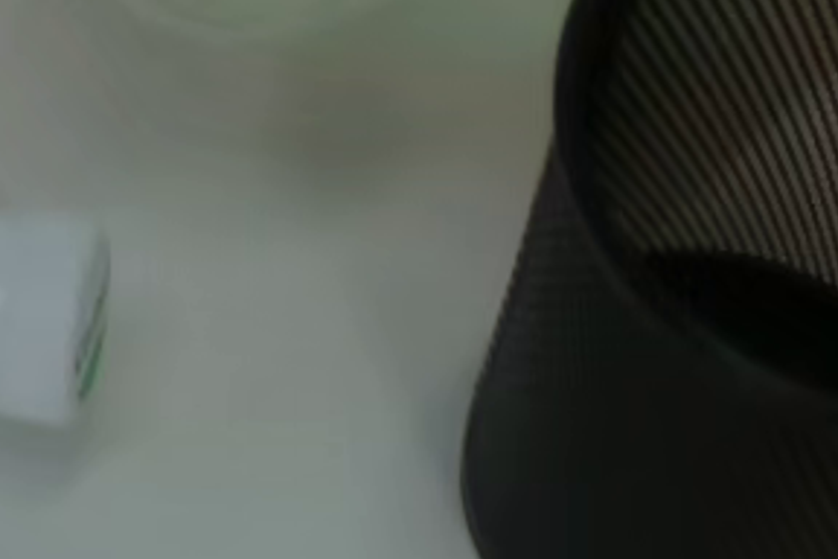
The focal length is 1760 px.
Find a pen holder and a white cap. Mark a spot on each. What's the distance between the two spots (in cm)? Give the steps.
Pen holder: pixel (769, 275), depth ≈ 29.1 cm
White cap: pixel (30, 339), depth ≈ 26.6 cm
Difference in the image plane ≈ 12.0 cm
Depth difference = 29.1 - 26.6 = 2.5 cm
Distance = sqrt(difference in the image plane^2 + depth difference^2) = sqrt(12.0^2 + 2.5^2) = 12.3 cm
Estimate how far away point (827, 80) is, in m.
0.246
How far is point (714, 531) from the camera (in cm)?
22.6
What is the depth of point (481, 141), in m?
0.320
